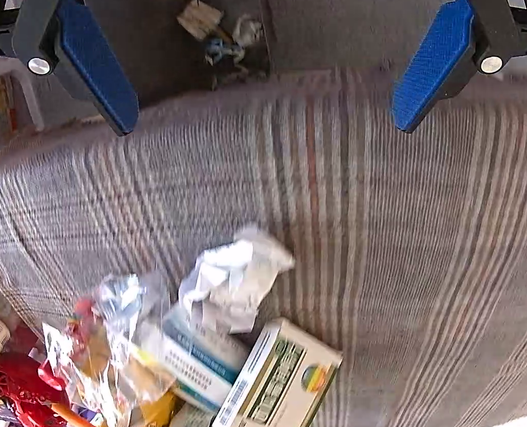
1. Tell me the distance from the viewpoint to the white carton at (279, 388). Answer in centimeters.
20.4
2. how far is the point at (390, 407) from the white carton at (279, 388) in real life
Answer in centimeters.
20.2
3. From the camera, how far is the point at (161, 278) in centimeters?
22.6
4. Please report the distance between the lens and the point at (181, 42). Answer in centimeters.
44.4
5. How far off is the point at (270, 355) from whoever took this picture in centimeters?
20.8
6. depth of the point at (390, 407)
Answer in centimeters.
30.3
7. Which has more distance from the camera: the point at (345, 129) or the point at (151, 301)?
point at (151, 301)
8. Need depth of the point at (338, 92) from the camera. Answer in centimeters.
15.3
